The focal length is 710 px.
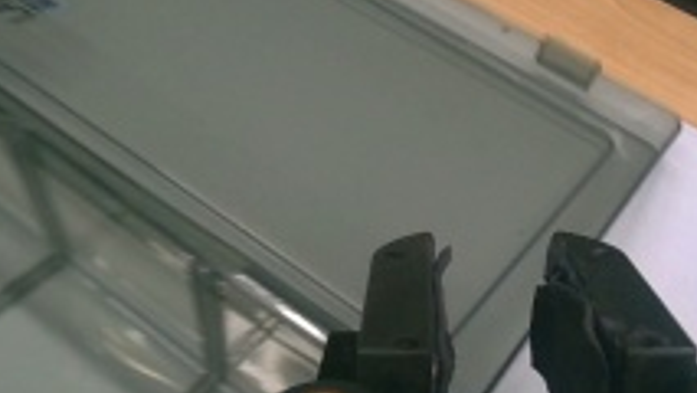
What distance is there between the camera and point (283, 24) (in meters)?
0.237

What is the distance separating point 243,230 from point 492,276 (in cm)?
6.3

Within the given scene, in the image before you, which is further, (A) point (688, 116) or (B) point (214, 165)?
(A) point (688, 116)

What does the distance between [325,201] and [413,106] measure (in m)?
0.048

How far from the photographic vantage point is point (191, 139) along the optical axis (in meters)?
0.199

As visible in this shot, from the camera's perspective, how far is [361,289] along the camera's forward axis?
0.560 feet

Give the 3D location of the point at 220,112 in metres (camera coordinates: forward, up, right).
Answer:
(0.207, 0.023, -0.035)

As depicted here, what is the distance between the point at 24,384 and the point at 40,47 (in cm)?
10.5

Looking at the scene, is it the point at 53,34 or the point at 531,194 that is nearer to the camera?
the point at 531,194

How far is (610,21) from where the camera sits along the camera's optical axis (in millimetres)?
295

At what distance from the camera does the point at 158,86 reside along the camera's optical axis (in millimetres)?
211

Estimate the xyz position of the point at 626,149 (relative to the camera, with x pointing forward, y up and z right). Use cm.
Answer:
(21.3, 1.5, 8.6)

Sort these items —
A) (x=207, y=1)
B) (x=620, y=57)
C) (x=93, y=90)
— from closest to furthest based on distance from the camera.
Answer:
(x=93, y=90), (x=207, y=1), (x=620, y=57)

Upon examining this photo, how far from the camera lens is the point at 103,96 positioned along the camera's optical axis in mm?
206

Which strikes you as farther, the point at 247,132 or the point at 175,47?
the point at 175,47

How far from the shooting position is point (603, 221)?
19.4 cm

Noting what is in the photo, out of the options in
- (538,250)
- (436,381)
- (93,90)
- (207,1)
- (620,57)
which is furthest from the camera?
(620,57)

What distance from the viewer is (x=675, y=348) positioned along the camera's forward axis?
7.0 cm

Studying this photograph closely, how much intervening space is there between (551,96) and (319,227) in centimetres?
9.3

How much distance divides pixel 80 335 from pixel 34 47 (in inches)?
3.80

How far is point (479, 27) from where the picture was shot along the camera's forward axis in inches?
9.72

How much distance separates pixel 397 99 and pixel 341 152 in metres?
0.029

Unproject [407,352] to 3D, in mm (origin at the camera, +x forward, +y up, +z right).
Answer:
(74, -17, 6)
